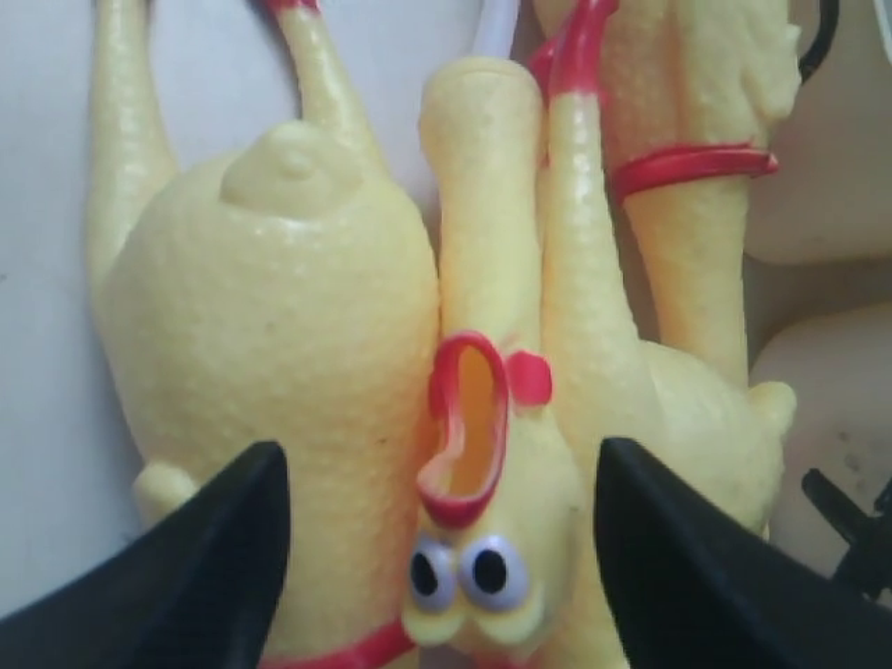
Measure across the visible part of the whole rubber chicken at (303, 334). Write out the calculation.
Real size ≈ 7.4 cm
Edge pixels: (101, 334), (435, 334)
Size in pixels = 435 - 101 = 334 px
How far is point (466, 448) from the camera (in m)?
0.125
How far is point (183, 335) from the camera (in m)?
0.134
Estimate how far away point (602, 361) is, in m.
0.161
